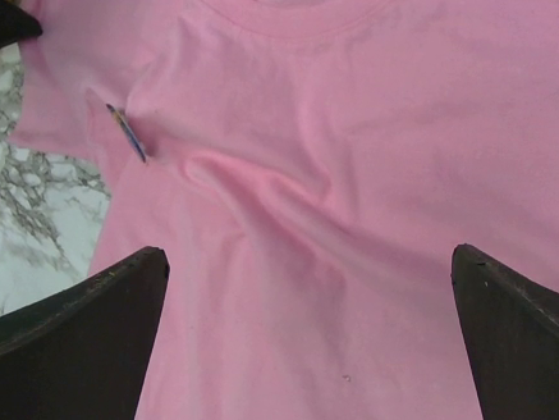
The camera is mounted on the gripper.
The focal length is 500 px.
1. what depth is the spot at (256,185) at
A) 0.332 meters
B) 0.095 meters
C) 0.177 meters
A
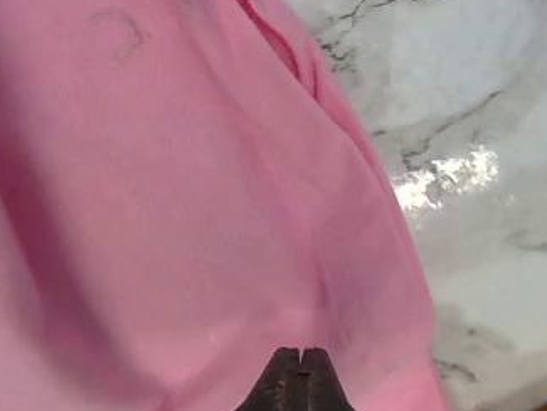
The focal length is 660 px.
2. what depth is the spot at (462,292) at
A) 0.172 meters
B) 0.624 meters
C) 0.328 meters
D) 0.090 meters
A
